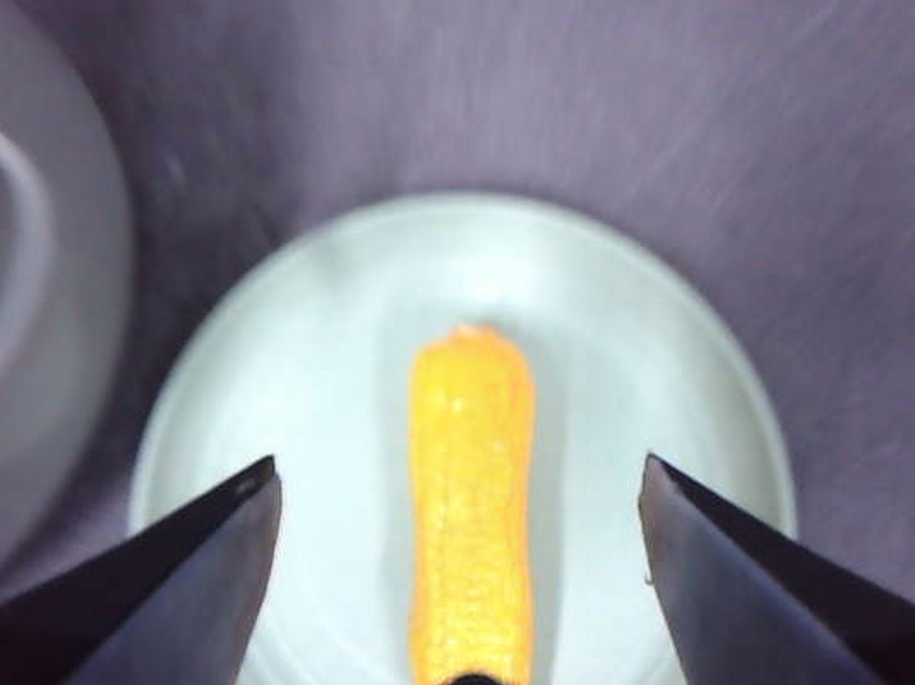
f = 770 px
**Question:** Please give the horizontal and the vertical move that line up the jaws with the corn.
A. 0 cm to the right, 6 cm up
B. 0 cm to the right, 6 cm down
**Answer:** B.

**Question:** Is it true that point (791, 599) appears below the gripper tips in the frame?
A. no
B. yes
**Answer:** B.

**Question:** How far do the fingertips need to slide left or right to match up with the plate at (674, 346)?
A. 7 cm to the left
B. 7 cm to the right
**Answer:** B.

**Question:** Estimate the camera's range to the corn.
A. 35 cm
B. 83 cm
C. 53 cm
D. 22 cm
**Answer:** D.

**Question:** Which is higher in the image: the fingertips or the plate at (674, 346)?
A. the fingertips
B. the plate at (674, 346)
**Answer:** B.

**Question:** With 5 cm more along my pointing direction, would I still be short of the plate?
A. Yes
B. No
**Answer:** A.

